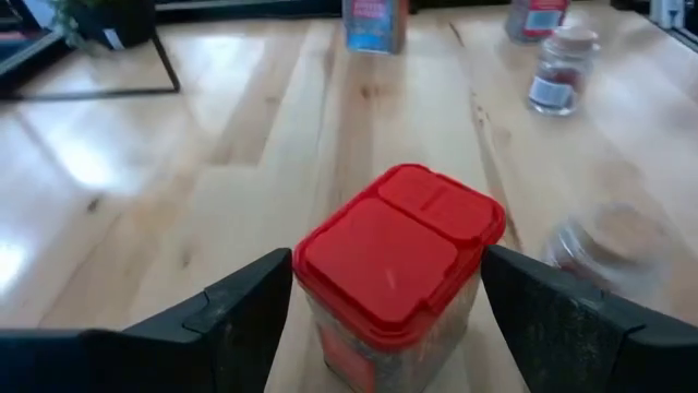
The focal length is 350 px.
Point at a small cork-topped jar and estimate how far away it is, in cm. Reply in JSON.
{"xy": [570, 47], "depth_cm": 25.6}
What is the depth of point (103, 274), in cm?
21.2
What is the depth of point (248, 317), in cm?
7.3
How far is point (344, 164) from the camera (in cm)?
26.7
